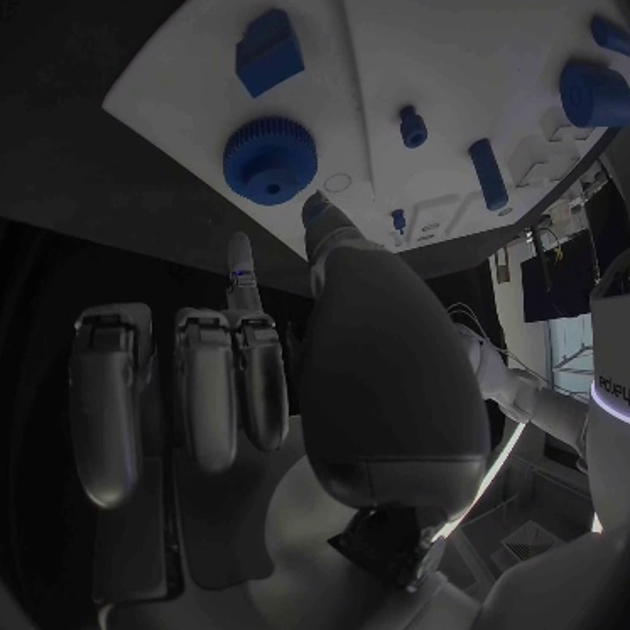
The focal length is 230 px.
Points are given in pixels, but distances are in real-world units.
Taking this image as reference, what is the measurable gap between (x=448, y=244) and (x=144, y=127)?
0.469m

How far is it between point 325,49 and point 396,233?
25.4cm

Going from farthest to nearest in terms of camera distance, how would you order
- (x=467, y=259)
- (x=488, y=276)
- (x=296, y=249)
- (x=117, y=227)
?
(x=488, y=276), (x=467, y=259), (x=296, y=249), (x=117, y=227)

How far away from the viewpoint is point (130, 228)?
0.556 ft

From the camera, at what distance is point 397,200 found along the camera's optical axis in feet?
0.693

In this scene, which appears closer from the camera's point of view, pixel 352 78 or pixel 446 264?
pixel 352 78

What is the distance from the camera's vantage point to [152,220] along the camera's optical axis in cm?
16.9

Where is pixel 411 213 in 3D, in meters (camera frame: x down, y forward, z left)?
(-0.093, 0.246, -0.116)

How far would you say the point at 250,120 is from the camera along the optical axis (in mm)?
100

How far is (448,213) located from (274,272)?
28.4cm

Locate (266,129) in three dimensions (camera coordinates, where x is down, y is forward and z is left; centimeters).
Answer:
(-7.7, 9.9, 2.4)

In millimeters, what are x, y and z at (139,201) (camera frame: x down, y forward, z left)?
(-73, 140, 143)

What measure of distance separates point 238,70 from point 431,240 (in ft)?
1.163

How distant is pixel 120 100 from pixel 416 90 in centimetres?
14.3

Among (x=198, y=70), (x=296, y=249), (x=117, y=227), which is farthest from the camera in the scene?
(x=296, y=249)

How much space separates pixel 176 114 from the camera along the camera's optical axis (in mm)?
81

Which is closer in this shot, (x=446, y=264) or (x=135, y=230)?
(x=135, y=230)

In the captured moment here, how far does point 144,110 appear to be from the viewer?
72mm

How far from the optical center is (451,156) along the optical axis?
5.15 inches

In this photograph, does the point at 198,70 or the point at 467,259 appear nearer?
the point at 198,70

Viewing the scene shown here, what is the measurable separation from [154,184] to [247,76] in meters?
0.122

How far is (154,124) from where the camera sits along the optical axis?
0.081 metres

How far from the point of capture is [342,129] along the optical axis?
0.387 ft
